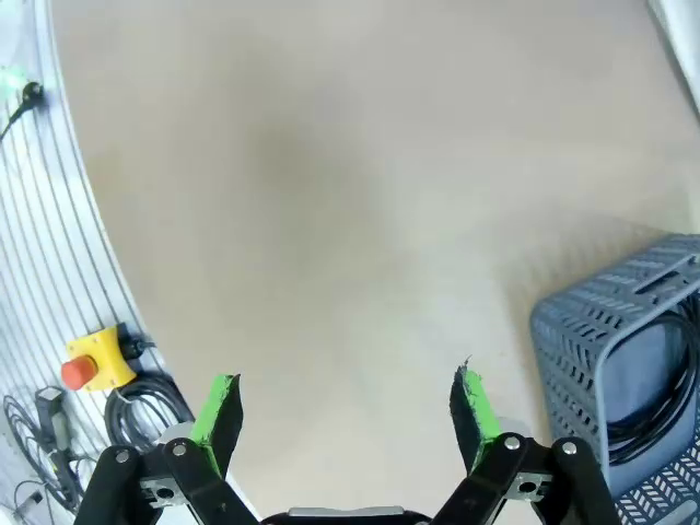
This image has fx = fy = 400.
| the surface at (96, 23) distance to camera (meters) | 0.278 |
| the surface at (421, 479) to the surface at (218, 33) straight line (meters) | 0.439 |
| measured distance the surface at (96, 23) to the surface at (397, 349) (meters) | 0.422 |
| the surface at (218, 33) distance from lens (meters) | 0.281 |
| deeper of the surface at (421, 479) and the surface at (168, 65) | surface at (421, 479) |
